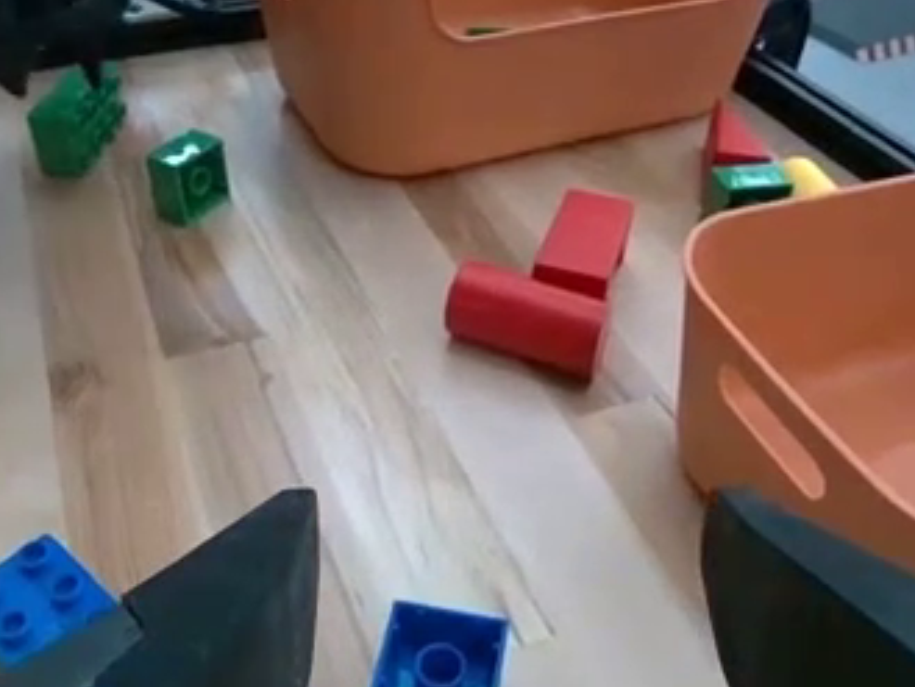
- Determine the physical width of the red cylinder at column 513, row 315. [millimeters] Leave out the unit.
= 29
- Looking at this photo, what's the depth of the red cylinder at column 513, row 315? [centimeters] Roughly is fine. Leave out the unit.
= 35
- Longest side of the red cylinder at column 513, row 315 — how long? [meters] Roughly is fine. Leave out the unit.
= 0.06
